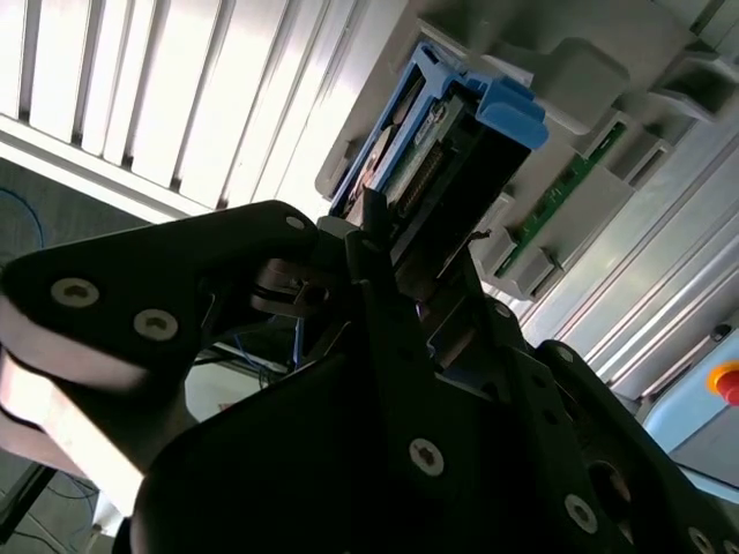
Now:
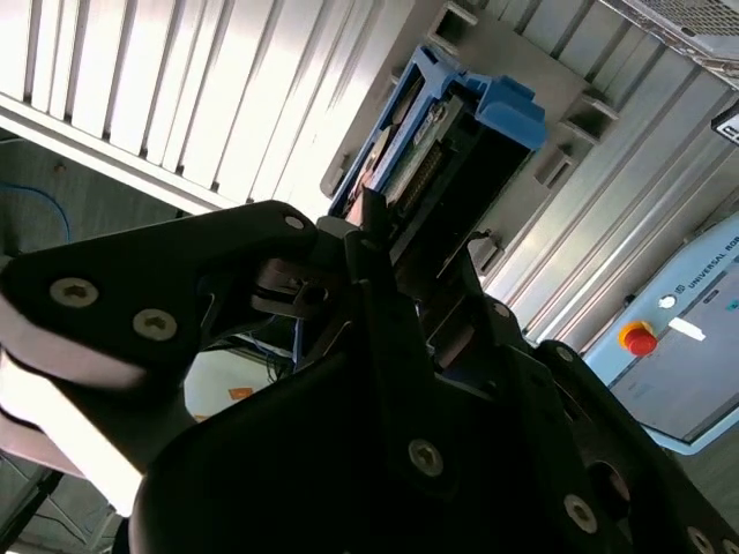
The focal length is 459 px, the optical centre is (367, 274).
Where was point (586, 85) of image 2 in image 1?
[690, 39]
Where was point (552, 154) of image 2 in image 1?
[636, 138]
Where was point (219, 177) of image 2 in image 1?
[183, 172]
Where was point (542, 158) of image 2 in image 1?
[620, 145]
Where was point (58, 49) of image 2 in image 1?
out of view
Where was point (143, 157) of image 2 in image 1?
[80, 146]
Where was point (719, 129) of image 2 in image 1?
out of view
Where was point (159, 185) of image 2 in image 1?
[104, 183]
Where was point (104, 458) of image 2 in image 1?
on the gripper
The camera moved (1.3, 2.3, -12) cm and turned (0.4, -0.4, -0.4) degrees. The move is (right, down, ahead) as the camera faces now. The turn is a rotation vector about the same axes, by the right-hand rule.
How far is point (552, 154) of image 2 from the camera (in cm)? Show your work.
Same point in image 1: (636, 138)
Lens distortion: small
Without the rotation = (636, 138) rotated by (-0.4, 0.4, 0.4) degrees = (641, 143)
Parallax in x = 641 - 552 = 89 px
Pixels from centre = 641 - 367 = 274 px
Depth = (focal length × move right - pixels from centre × move ahead) / parallax = (459 × 1.3 - 274 × (-12)) / 89 = (596.7 - (-3288)) / 89 = 3884.7 / 89 = 43.6 cm
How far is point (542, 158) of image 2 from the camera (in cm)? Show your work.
Same point in image 1: (620, 145)
Lens distortion: small
Without the rotation = (620, 145) rotated by (-0.4, 0.4, 0.4) degrees = (625, 150)
Parallax in x = 625 - 542 = 83 px
Pixels from centre = 625 - 367 = 258 px
Depth = (focal length × move right - pixels from centre × move ahead) / parallax = (459 × 1.3 - 258 × (-12)) / 83 = (596.7 - (-3096)) / 83 = 3692.7 / 83 = 44.5 cm
